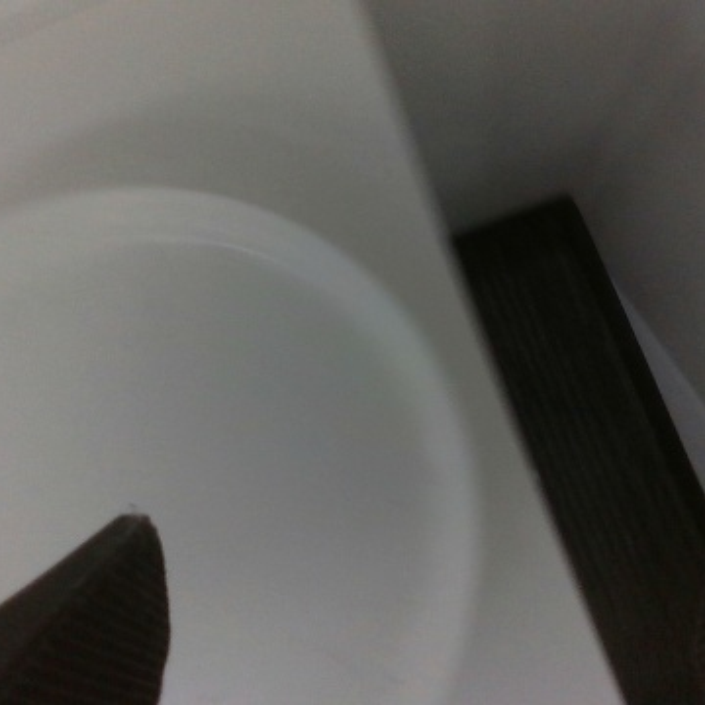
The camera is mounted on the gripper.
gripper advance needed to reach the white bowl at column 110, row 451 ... 13.4 centimetres
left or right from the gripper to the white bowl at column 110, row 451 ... left
